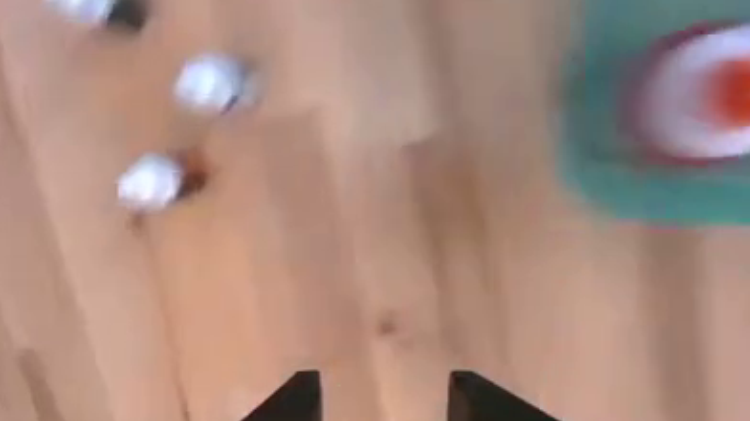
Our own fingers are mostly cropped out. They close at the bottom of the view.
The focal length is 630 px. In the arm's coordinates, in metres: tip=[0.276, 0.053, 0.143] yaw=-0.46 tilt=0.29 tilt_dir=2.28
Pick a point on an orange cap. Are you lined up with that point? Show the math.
Orange cap: pixel (733, 88)
Going straight down, the gripper lands at: (464, 257)
Gap right in the picture ≈ 0.060 m
Gap up in the picture ≈ 0.055 m
Picture right, in the arm's axes = (cos(yaw), sin(yaw)) = (cos(-0.46), sin(-0.46)) = (0.896, -0.444)
Picture up, in the arm's axes = (-sin(yaw), cos(yaw)) = (0.444, 0.896)
Move = gap right * picture right + gap up * picture up = 0.060 * (0.896, -0.444) + 0.055 * (0.444, 0.896) = (0.078, 0.023) m
Target = tip + move = (0.276, 0.053) + (0.078, 0.023) = (0.354, 0.076) m
Distance to move = sqrt(0.078^2 + 0.023^2) = 0.081 m
Lined up (within 0.02 m)? 0.081 >= 0.02, so no
